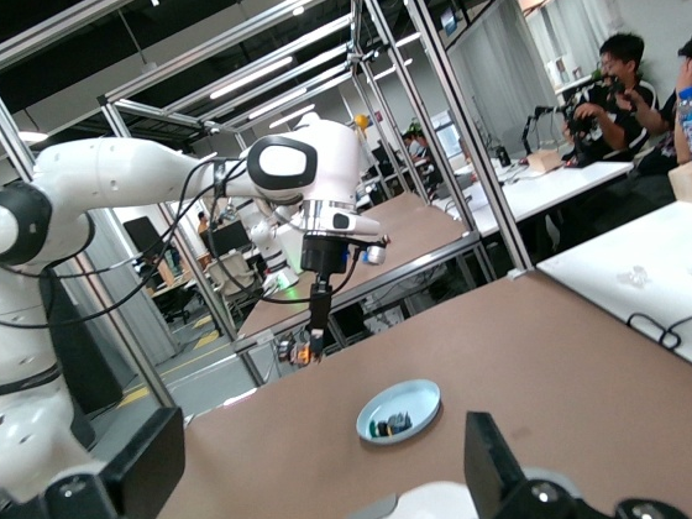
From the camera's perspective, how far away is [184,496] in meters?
1.072

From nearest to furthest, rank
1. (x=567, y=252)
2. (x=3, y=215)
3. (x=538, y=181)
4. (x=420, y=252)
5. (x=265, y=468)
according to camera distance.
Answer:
(x=3, y=215)
(x=265, y=468)
(x=567, y=252)
(x=420, y=252)
(x=538, y=181)

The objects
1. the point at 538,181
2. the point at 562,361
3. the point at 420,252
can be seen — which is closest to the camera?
the point at 562,361

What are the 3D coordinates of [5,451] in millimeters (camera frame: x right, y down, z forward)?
(-458, 258, 660)

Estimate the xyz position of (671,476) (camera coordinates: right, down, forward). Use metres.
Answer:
(0.399, 0.265, 0.575)

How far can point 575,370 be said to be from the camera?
85.3 centimetres

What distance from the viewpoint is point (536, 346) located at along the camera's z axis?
0.985 metres

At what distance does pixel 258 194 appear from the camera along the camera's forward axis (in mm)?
746

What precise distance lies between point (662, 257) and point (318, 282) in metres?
0.862

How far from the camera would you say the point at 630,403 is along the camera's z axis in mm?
715

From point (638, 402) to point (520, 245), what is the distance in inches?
28.31

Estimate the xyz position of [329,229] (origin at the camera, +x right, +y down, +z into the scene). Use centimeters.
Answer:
(-2.4, -4.4, 68.9)

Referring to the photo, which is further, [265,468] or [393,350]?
[393,350]

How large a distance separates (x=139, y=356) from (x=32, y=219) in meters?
0.950

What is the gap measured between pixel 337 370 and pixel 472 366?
43.7cm

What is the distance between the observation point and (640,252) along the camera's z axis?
1.162 meters

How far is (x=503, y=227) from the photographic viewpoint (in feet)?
4.528

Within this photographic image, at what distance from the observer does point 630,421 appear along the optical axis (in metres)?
0.682

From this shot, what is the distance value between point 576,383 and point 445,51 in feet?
2.994

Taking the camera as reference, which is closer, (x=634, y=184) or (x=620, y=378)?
(x=620, y=378)

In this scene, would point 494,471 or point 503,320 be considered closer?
point 494,471

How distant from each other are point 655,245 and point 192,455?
128.8 centimetres

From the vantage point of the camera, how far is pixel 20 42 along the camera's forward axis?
1283 millimetres
